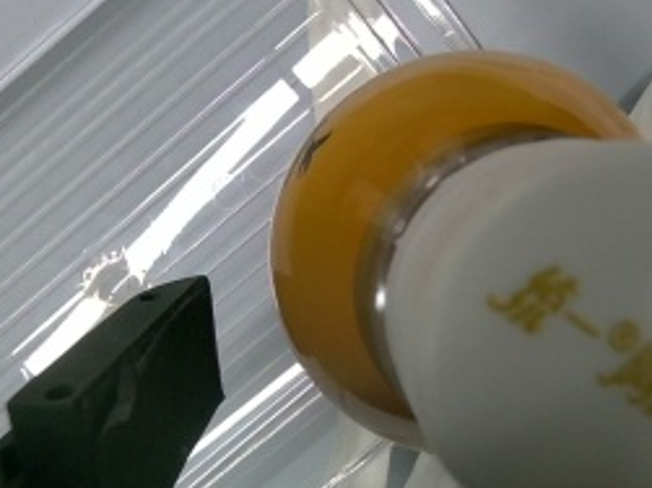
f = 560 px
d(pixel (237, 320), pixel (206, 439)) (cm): 5.0
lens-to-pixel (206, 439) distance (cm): 22.2
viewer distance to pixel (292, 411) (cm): 21.9
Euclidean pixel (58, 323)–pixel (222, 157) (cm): 8.6
